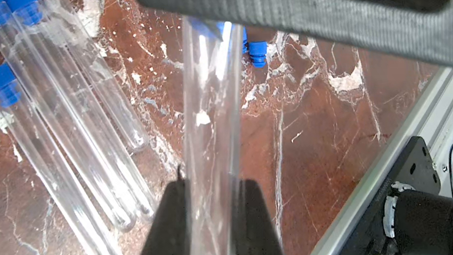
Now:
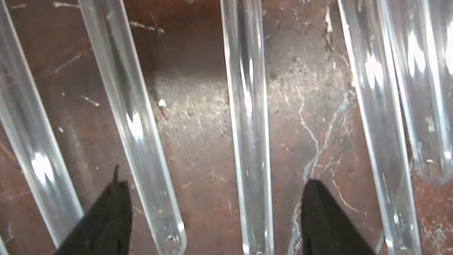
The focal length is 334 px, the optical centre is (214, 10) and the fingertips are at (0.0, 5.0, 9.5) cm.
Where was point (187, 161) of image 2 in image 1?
out of view
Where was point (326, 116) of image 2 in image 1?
[38, 224]
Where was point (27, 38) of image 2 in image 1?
out of view
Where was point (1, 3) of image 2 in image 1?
out of view
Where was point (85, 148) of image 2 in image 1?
out of view
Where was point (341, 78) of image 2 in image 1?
[41, 190]
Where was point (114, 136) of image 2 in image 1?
out of view
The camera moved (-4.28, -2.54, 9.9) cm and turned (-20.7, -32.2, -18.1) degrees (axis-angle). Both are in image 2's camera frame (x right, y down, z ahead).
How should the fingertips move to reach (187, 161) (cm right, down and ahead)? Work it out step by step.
In image 1: out of view, so can't triangulate
Depth by eye: about 14.4 cm
Right of the camera: about -1.1 cm
Down from the camera: about 6.1 cm
From the fingertips = (right, down, depth) - fingertips = (-1.1, 6.1, 14.4) - (0.0, 5.0, 9.5) = (-1.1, 1.1, 4.9) cm
If I closed now, would that point be between the fingertips? no
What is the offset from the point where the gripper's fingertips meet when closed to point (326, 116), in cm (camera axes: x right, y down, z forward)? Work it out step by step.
In image 1: (38, 224)
Lens distortion: small
Without the rotation = (38, 224) rotated by (20.7, 32.2, 18.1) degrees = (220, 42)
Shift in x = 220 - 326 = -106 px
Pixels from centre = 220 - 214 = 6 px
Depth = (focal length * move right - pixels from centre * move ahead) / shift = (334 * (-4.28) - 6 * 9.9) / (-106) = (-1429.52 - 59.4) / (-106) = -1488.92 / (-106) = 14.0 cm
Right of the camera: about 4.8 cm
Down from the camera: about 4.2 cm
From the fingertips = (right, down, depth) - fingertips = (4.8, 4.2, 14.0) - (0.0, 5.0, 9.5) = (4.8, -0.8, 4.5) cm
If I closed now, would that point be between the fingertips? no
